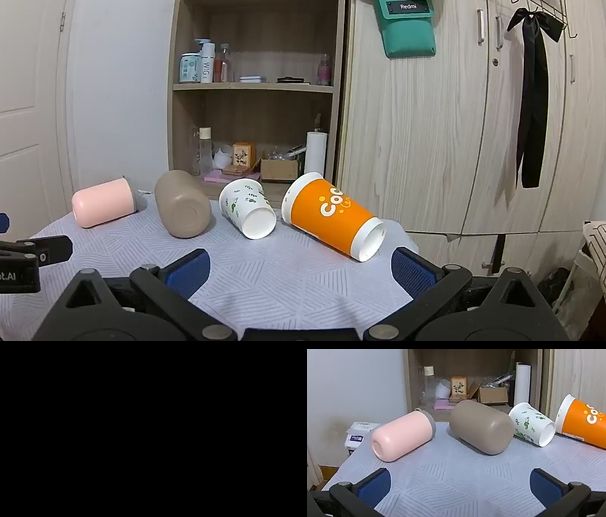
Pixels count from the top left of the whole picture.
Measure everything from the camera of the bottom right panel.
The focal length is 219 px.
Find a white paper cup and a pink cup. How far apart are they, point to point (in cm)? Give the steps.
White paper cup: pixel (531, 424), depth ≈ 38.4 cm
Pink cup: pixel (402, 435), depth ≈ 35.2 cm
Gap across the image ≈ 22.6 cm
Depth gap = 38.4 - 35.2 = 3.2 cm
Distance = √(gap across the image² + depth gap²) = √(22.6² + 3.2²) = 22.8 cm
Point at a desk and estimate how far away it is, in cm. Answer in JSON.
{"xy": [455, 481], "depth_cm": 30.4}
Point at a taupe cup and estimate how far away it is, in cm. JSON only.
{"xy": [481, 427], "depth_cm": 35.0}
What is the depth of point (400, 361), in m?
1.10
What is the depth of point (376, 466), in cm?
33.6
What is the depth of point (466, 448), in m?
0.40
